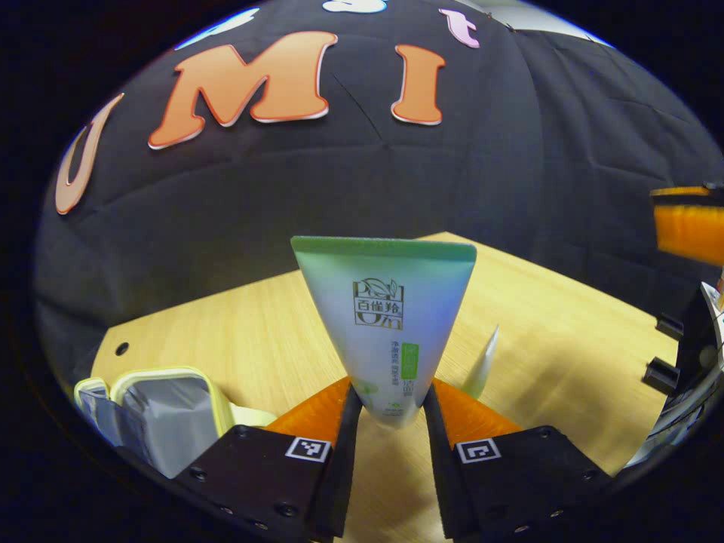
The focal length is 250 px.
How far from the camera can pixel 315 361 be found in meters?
0.305

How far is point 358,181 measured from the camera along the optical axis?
1.803ft

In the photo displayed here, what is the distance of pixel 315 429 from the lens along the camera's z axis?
83mm

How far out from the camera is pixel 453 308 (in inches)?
2.73

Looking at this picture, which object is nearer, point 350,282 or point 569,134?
point 350,282

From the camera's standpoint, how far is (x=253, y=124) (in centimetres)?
36.3

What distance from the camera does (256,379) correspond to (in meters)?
0.274

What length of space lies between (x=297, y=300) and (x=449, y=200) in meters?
0.582

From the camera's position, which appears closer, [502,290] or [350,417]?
[350,417]

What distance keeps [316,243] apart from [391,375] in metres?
0.067

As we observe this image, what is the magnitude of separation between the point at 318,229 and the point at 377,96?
1.355 ft

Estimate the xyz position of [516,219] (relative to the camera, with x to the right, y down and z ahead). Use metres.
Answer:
(0.631, -0.250, 0.819)

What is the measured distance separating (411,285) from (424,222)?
27.60 inches

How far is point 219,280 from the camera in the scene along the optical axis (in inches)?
19.92

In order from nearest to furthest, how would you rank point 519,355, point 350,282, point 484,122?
point 350,282 < point 519,355 < point 484,122

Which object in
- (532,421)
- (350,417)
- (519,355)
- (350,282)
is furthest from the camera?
(519,355)

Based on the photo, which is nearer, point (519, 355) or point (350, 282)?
point (350, 282)

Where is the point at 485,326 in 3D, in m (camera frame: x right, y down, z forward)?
(0.193, 0.101, 0.333)

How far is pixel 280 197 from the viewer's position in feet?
1.593

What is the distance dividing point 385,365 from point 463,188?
79.1cm

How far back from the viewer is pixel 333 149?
18.80 inches

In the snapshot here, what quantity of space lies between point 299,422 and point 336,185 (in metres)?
0.541

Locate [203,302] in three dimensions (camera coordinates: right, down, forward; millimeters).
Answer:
(-387, 80, 481)
